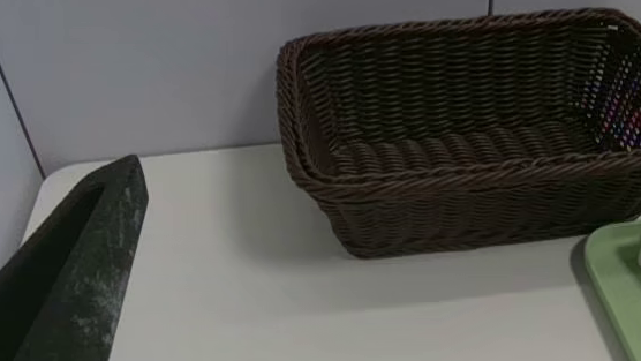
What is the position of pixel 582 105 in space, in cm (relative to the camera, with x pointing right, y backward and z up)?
(23.3, -64.6, 6.6)

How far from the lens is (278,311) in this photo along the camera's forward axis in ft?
1.719

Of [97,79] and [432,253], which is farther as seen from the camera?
[97,79]

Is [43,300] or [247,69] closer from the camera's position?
[43,300]

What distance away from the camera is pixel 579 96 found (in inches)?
25.39

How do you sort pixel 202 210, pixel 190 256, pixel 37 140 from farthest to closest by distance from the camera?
1. pixel 37 140
2. pixel 202 210
3. pixel 190 256

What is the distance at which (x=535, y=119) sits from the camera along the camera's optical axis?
0.656 meters

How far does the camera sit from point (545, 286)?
51.9 centimetres

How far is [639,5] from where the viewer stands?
2.024ft

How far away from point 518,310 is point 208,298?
0.220m

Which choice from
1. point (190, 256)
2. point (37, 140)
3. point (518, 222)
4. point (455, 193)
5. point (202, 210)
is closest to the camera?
point (455, 193)

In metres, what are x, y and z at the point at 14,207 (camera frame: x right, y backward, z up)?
(-0.251, -0.627, -0.022)

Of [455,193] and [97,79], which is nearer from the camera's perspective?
[455,193]

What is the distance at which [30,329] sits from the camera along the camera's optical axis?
0.277ft

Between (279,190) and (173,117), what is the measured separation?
0.118 metres

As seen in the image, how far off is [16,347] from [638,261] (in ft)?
1.681

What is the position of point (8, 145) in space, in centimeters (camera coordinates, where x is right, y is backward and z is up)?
(-25.4, -62.4, 2.8)

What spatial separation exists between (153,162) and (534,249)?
0.342 m

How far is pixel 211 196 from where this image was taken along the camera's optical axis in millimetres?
632

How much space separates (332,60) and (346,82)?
23 mm

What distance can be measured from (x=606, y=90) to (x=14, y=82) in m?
0.495

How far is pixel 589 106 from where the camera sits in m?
0.641

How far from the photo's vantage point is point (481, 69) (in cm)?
62.6
